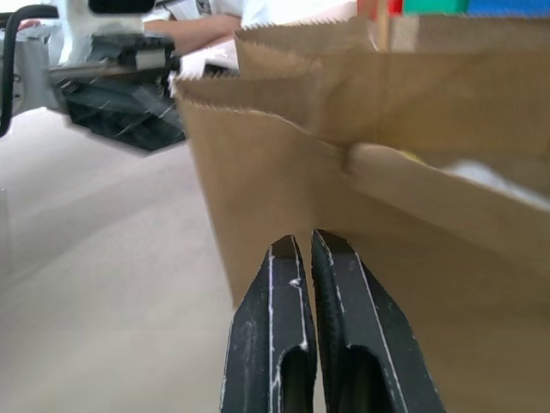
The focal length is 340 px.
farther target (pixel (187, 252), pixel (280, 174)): pixel (187, 252)
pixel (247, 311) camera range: 65 mm
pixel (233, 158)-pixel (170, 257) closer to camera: pixel (233, 158)
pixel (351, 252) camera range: 76 mm
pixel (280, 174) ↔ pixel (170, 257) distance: 169 mm
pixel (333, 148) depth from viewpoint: 83 mm
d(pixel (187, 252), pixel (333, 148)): 180 mm
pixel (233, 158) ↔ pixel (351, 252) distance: 47 mm
